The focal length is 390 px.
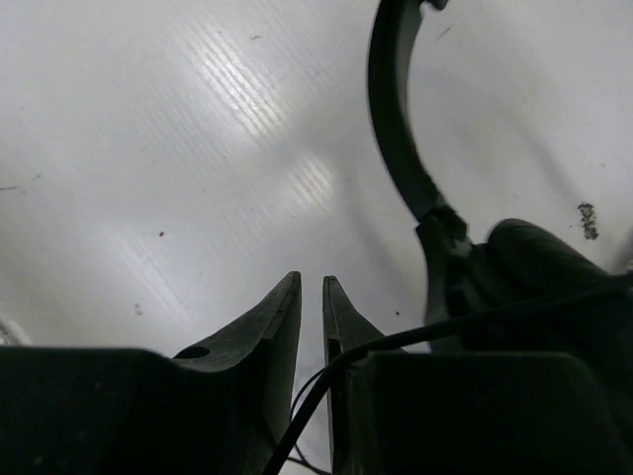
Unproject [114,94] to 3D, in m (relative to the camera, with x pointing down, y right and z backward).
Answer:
(-0.098, -0.148, -0.270)

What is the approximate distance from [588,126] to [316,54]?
20.6 cm

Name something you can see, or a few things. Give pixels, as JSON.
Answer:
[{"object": "cable", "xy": [396, 336]}]

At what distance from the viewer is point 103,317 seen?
27.8 centimetres

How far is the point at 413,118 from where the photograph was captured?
278 millimetres

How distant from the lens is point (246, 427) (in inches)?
2.39

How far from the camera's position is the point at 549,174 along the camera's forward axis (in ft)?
0.929

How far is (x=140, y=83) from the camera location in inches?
10.63

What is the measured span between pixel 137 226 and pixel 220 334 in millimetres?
218

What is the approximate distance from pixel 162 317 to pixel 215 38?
7.94 inches

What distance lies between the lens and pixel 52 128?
0.270m

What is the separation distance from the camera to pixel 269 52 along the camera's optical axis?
0.892 ft

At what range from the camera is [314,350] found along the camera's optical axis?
0.284 m

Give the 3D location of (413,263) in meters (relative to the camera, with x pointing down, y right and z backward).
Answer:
(0.021, 0.065, -0.283)

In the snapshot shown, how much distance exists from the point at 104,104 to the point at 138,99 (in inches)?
0.97
